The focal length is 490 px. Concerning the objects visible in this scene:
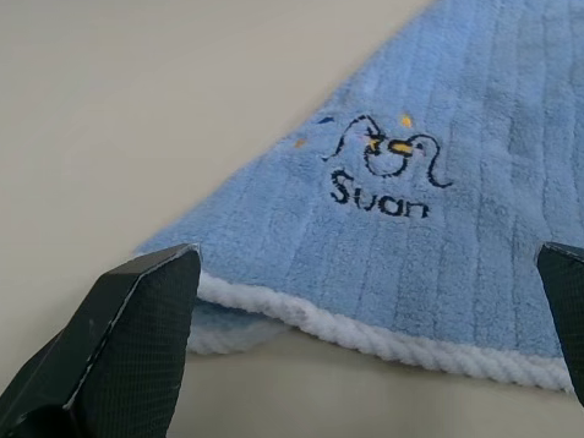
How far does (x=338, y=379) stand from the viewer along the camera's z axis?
137 mm

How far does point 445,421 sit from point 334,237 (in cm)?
6.8

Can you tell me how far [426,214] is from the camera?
17.0cm

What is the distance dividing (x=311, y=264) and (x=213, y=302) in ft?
0.110

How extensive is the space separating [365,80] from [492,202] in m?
0.092

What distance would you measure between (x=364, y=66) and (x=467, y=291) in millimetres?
135

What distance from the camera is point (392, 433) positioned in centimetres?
12.6

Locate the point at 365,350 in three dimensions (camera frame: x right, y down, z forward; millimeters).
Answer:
(22, 39, 142)

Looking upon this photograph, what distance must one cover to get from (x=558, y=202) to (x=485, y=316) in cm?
5.7

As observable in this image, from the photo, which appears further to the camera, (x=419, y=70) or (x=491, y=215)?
(x=419, y=70)

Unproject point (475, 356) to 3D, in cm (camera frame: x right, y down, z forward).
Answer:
(5.3, 4.0, 13.6)

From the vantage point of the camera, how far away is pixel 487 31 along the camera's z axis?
249 mm

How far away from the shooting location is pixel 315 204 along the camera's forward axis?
0.577 feet

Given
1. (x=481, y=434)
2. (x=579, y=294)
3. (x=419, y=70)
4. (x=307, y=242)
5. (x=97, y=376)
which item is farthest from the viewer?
(x=419, y=70)

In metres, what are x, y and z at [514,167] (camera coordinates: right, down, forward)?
(0.085, -0.020, 0.179)

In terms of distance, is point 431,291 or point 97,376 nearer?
point 97,376

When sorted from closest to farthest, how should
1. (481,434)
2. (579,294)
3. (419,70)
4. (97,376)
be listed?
(97,376) → (579,294) → (481,434) → (419,70)

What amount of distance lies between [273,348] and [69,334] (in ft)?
0.281

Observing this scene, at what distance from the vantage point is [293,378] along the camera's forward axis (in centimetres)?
13.8

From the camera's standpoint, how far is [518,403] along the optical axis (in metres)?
0.126

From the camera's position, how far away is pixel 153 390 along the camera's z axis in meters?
0.076

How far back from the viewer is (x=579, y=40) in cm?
23.0
